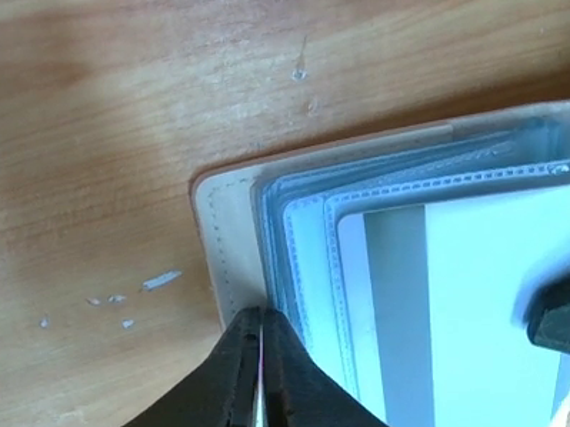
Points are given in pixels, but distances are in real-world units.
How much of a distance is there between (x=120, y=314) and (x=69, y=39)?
0.200ft

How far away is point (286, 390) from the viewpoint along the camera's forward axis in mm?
93

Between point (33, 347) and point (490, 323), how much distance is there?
0.105 metres

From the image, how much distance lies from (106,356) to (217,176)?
0.051 m

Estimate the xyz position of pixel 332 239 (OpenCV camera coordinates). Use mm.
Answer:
(11, 6, 141)

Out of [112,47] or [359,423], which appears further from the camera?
[112,47]

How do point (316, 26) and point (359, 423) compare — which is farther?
point (316, 26)

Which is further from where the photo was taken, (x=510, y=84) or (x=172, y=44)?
(x=510, y=84)

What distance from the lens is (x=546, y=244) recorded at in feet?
0.453

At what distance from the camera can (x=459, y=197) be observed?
0.457 feet

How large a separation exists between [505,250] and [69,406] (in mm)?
108

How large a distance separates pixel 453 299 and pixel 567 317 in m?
0.025

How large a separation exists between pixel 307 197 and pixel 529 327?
0.202ft

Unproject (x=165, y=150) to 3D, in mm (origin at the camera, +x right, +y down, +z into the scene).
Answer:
(-24, -13, 125)

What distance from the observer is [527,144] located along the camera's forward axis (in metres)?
0.144

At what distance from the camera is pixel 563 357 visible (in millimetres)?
156

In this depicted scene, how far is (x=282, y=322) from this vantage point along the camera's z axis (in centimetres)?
13.4

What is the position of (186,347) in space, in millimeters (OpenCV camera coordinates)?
(-24, 33, 149)

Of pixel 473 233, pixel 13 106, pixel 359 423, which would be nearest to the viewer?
pixel 359 423

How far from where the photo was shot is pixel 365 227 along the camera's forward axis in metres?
0.141

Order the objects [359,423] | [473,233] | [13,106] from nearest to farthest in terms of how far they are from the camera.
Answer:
1. [359,423]
2. [13,106]
3. [473,233]

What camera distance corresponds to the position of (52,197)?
121mm

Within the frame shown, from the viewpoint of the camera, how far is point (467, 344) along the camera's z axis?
0.490ft
